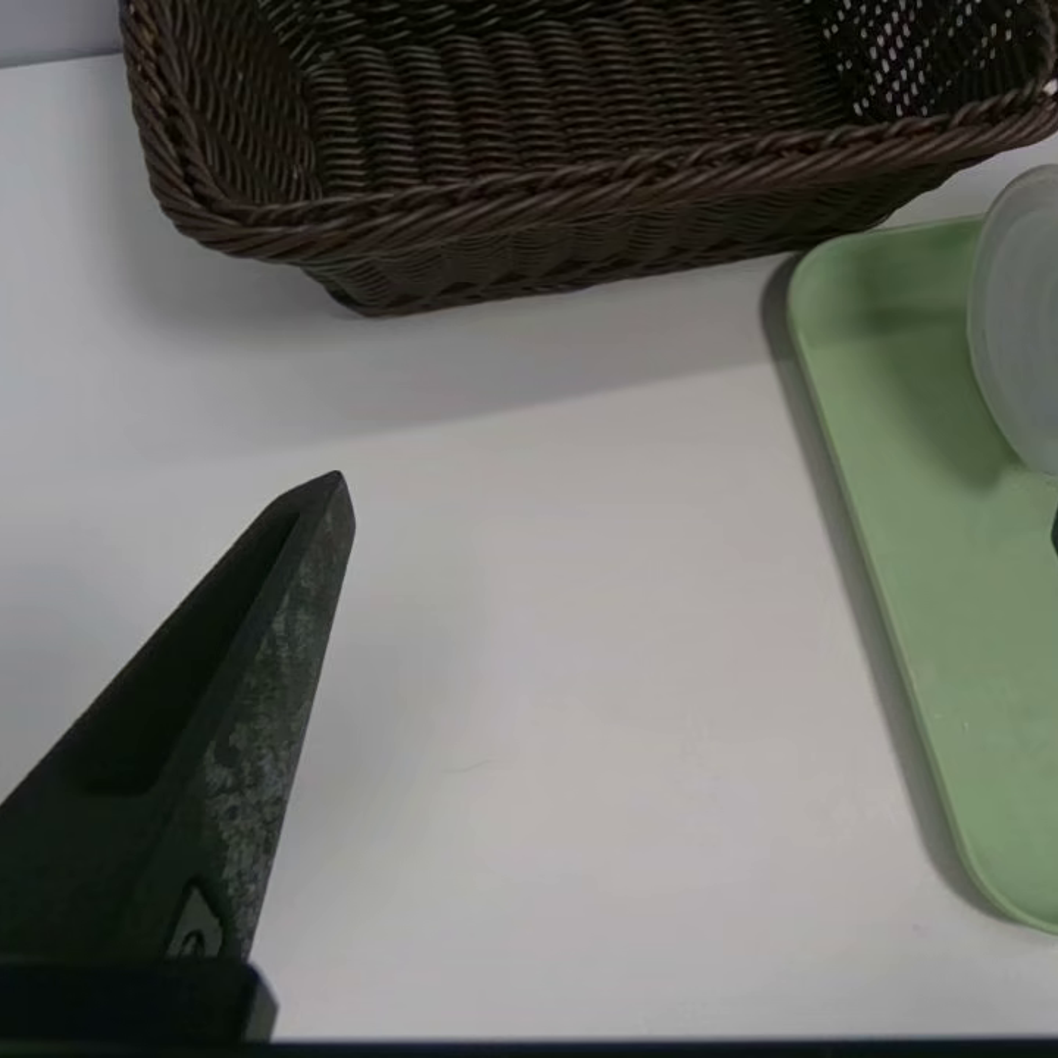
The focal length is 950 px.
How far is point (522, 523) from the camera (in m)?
0.351
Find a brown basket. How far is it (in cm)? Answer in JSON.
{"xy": [456, 152], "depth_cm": 39.3}
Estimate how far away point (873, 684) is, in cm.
33.3
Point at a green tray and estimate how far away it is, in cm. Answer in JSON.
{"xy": [1044, 776], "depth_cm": 32.1}
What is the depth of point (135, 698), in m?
0.082
